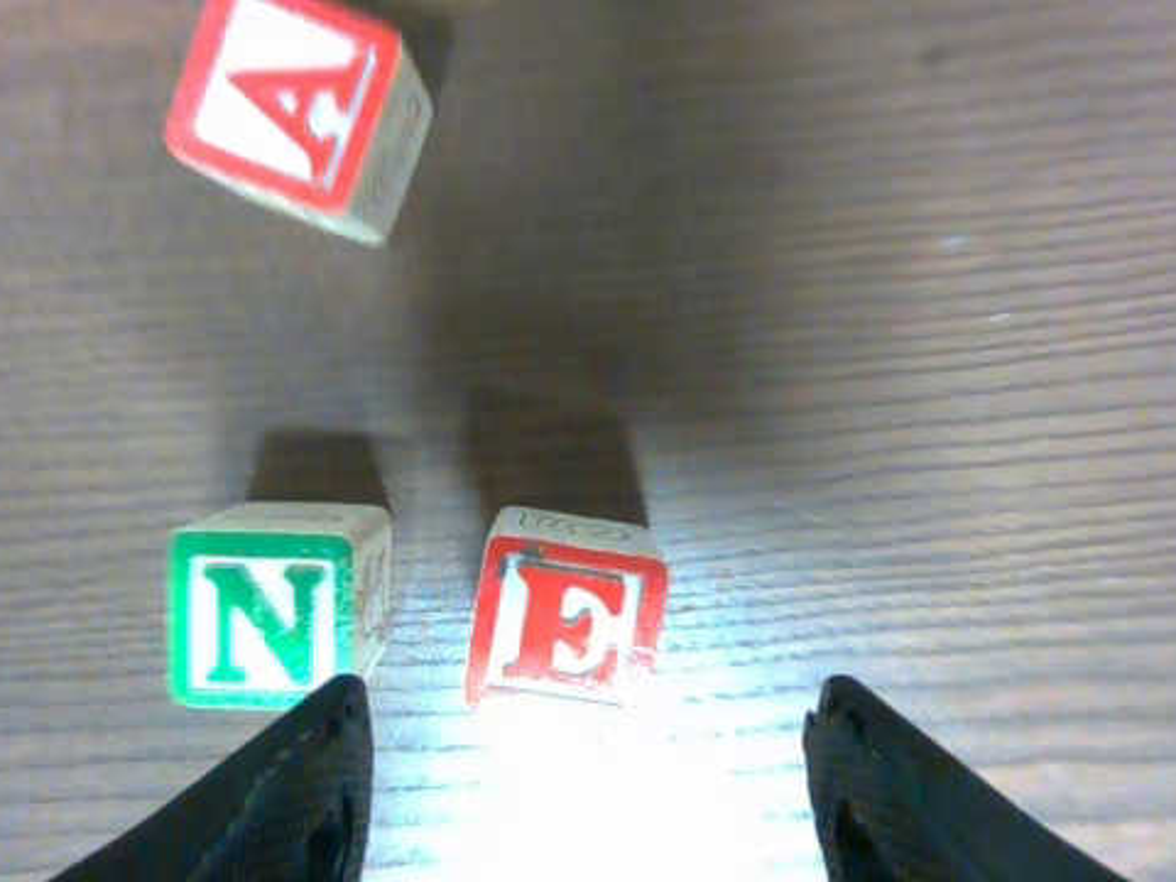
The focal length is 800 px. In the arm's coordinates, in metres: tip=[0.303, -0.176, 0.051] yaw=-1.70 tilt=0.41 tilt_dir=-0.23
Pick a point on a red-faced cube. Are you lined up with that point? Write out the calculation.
Red-faced cube: at (569, 608)
Going straight down, the gripper lands at: (569, 640)
Error right in the image ≈ -0.001 m
Error up in the image ≈ 0.005 m
Image right, in the arm's axes = (cos(yaw), sin(yaw)) = (cos(-1.70), sin(-1.70)) = (-0.129, -0.992)
Image up, in the arm's axes = (-sin(yaw), cos(yaw)) = (0.992, -0.129)
Move = error right × image right + error up × image up = -0.001 × (-0.129, -0.992) + 0.005 × (0.992, -0.129) = (0.005, 0.000) m
Target = tip + move = (0.303, -0.176) + (0.005, 0.000) = (0.308, -0.176) m
Distance to move = √(0.005² + 0.000²) = 0.005 m
Lined up (within 0.02 m)? 0.005 < 0.02, so yes
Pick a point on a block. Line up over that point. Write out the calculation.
Block: at (280, 564)
Going straight down, the gripper lands at: (569, 640)
Error right in the image ≈ -0.047 m
Error up in the image ≈ 0.012 m
Image right, in the arm's axes = (cos(yaw), sin(yaw)) = (cos(-1.70), sin(-1.70)) = (-0.129, -0.992)
Image up, in the arm's axes = (-sin(yaw), cos(yaw)) = (0.992, -0.129)
Move = error right × image right + error up × image up = -0.047 × (-0.129, -0.992) + 0.012 × (0.992, -0.129) = (0.018, 0.045) m
Target = tip + move = (0.303, -0.176) + (0.018, 0.045) = (0.321, -0.131) m
Distance to move = √(0.018² + 0.045²) = 0.048 m
Lined up already (within 0.02 m)? 0.048 ≥ 0.02, so no
